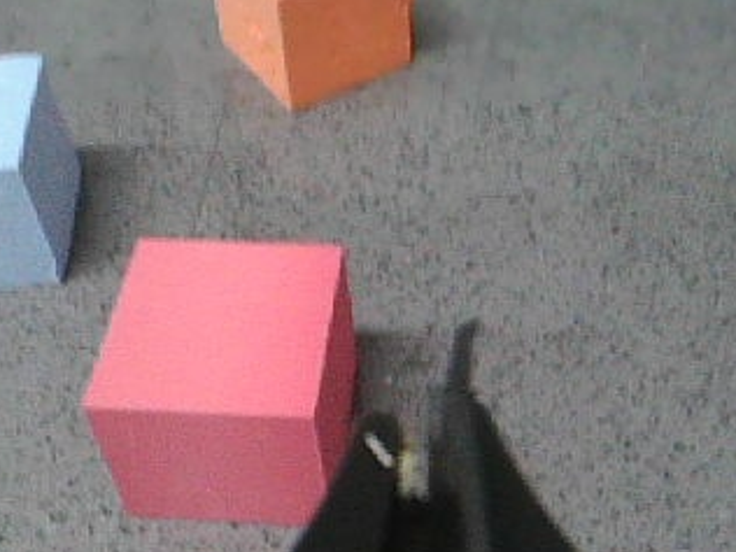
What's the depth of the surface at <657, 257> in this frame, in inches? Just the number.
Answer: 15.8
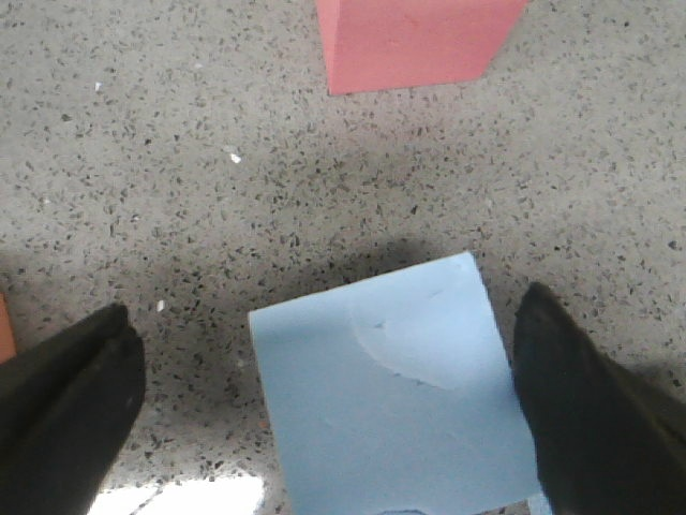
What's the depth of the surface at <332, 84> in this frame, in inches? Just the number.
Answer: 7.8
